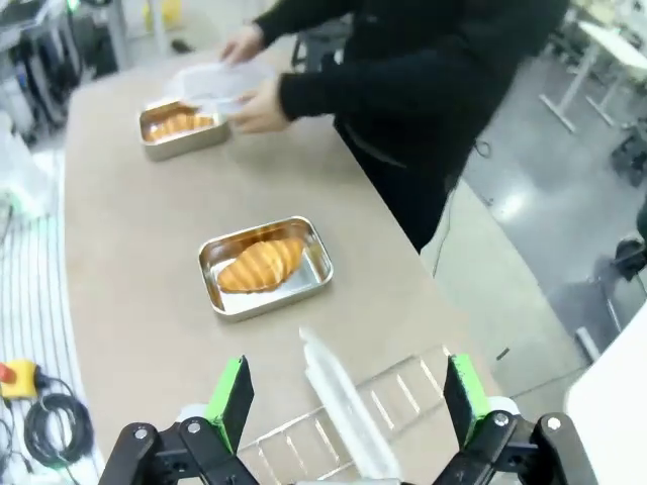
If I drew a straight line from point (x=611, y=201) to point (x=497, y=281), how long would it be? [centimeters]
148.0 cm

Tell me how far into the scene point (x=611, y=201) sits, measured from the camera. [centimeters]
212.8 cm

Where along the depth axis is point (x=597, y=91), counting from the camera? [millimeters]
3133 mm

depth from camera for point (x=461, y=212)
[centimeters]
185.3 cm

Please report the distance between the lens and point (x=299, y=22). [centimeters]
66.1 cm

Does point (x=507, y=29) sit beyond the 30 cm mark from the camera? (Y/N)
Y

